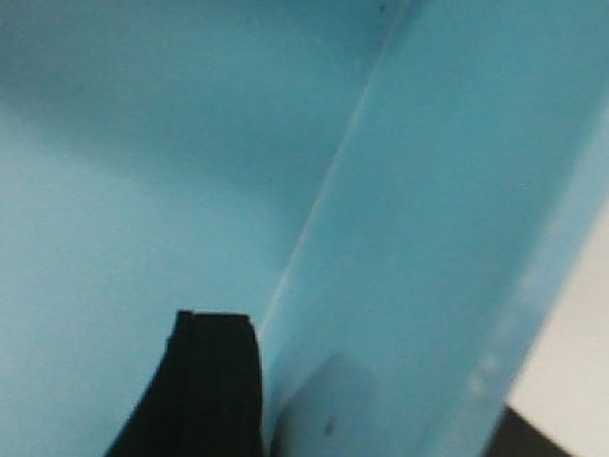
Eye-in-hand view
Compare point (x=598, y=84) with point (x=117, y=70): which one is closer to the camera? point (x=598, y=84)
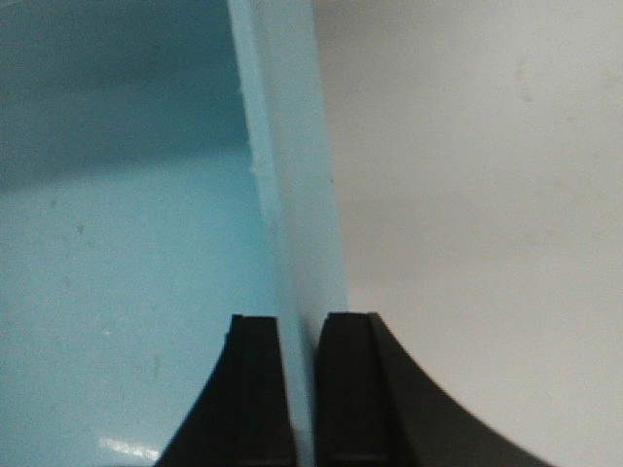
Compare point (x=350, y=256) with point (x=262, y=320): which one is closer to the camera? point (x=262, y=320)
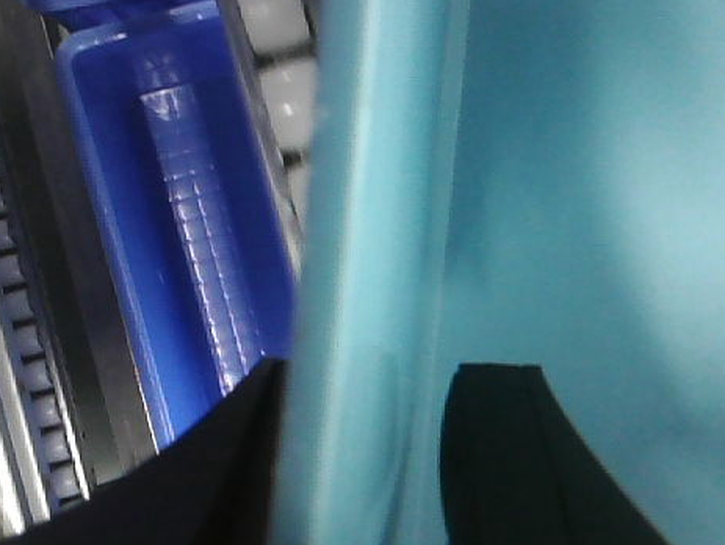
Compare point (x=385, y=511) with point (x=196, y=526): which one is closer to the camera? point (x=196, y=526)
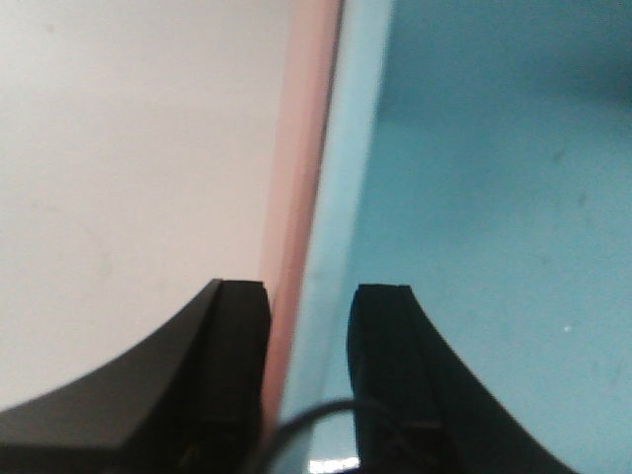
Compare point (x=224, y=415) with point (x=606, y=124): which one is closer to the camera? point (x=224, y=415)
